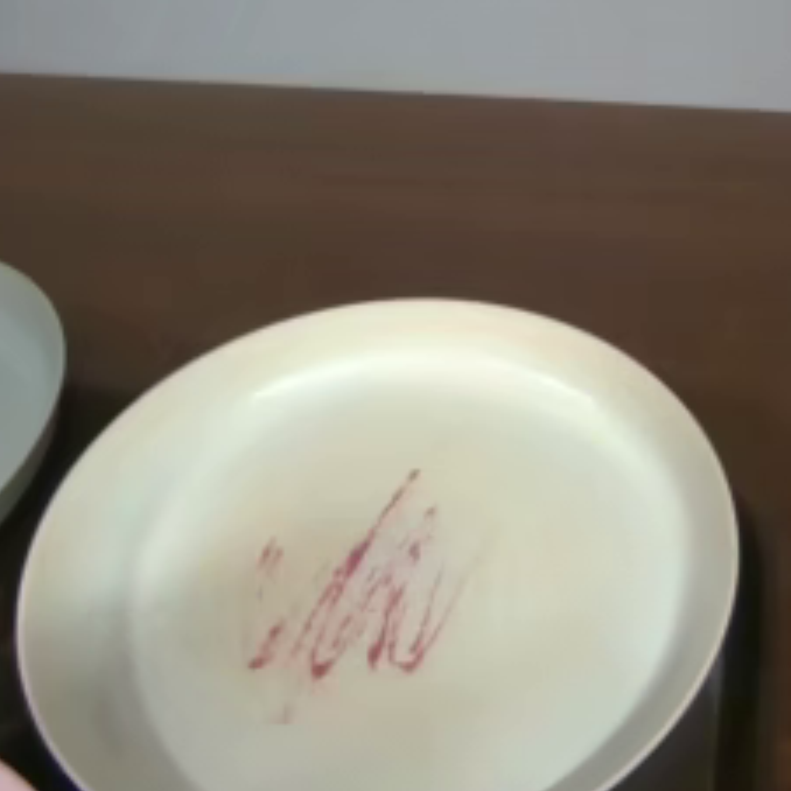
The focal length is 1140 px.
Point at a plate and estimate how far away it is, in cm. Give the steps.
Position in the image: (383, 568)
Endpoints: (22, 582), (733, 582)
Apparent size = 733 − 22 = 711 px
True size ≈ 18.3 cm
Distance = focal length × true size / apparent size = 1140 × 18.3 / 711 = 29.3 cm
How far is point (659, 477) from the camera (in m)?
0.326
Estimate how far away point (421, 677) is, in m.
0.286
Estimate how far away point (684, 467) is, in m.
0.322
